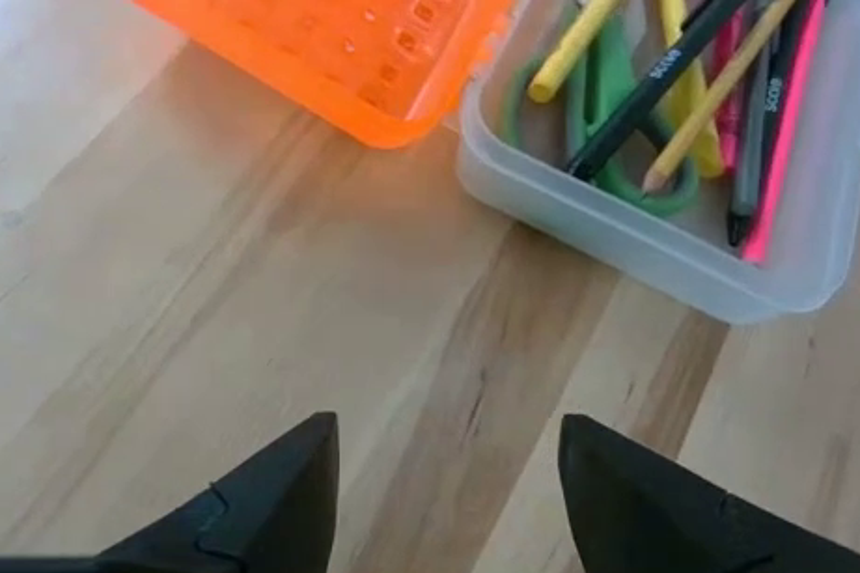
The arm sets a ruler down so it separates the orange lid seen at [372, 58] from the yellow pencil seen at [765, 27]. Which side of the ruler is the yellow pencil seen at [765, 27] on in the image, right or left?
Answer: right
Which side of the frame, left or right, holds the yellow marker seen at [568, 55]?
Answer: right
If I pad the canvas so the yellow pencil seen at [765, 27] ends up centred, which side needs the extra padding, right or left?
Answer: right
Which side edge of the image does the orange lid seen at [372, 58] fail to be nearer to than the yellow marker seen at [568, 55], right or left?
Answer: right
